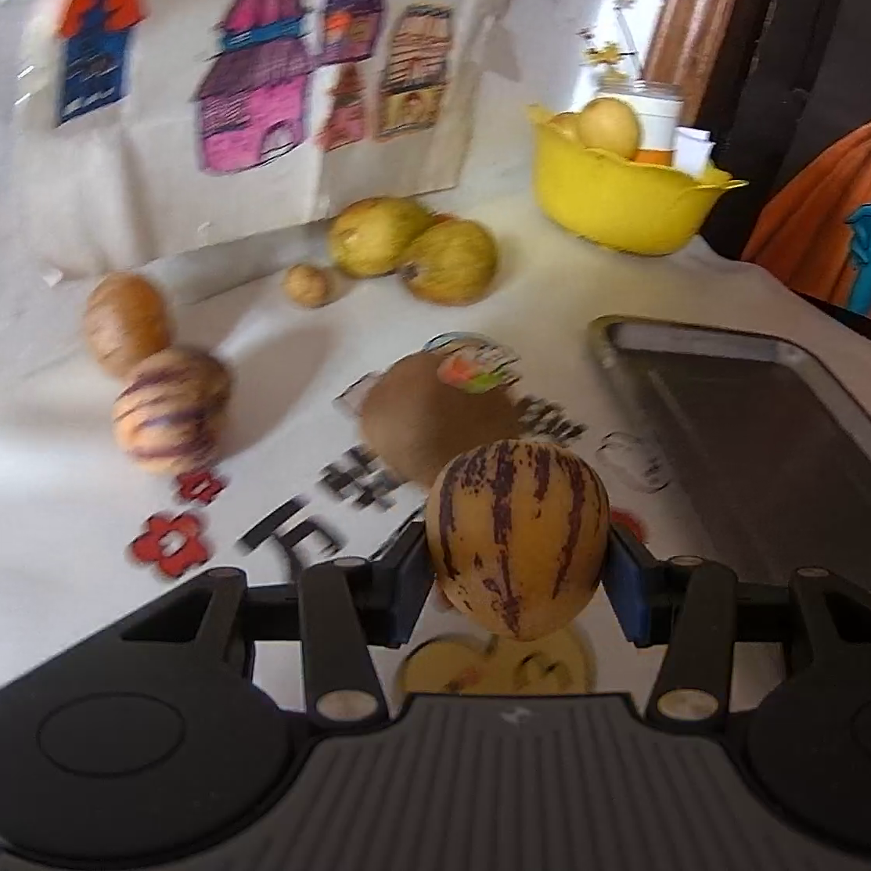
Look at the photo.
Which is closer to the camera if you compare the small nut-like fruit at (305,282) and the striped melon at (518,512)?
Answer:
The striped melon.
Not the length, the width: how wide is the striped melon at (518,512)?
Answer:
4.2 cm.
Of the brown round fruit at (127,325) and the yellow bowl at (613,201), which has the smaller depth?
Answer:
The brown round fruit.
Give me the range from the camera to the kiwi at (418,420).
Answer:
21.1 cm.
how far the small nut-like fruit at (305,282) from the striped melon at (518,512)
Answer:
23.8 cm.
